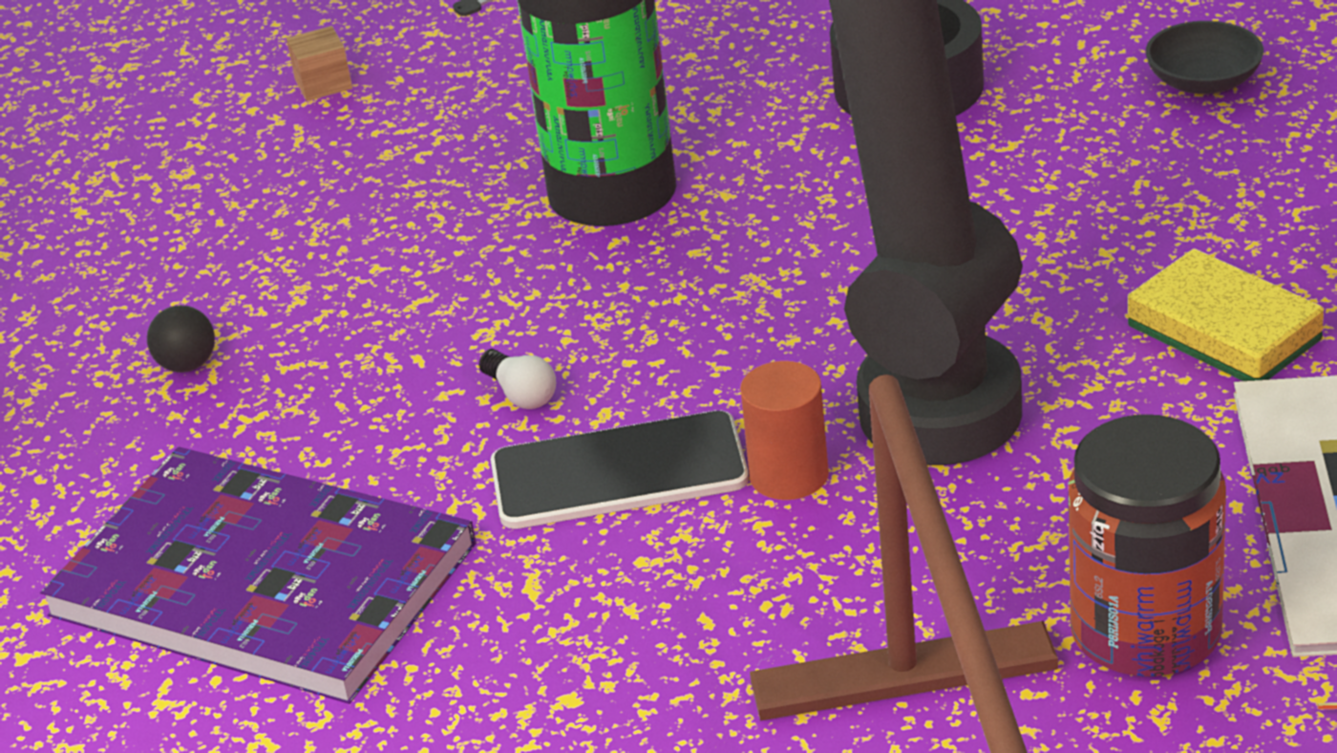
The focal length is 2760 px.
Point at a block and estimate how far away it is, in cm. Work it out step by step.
Position in the image: (319, 63)
Opposite edges: (311, 32), (328, 94)
Apparent size = √((328 − 311)² + (94 − 32)²) = 64 px
Physical size ≈ 4.7 cm
Depth = focal length × physical size / apparent size = 2760 × 4.7 / 64 = 202.7 cm
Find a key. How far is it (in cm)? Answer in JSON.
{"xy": [469, 7], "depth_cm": 208.0}
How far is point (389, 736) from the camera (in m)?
1.467
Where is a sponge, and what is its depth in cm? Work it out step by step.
Position in the image: (1225, 317)
Opposite edges: (1147, 282), (1303, 353)
Apparent size = √((1303 − 1147)² + (353 − 282)²) = 171 px
Physical size ≈ 10.4 cm
Depth = focal length × physical size / apparent size = 2760 × 10.4 / 171 = 167.9 cm
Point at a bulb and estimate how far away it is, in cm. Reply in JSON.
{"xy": [520, 377], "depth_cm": 166.1}
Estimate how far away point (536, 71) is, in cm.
178.2
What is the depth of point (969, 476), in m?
1.590
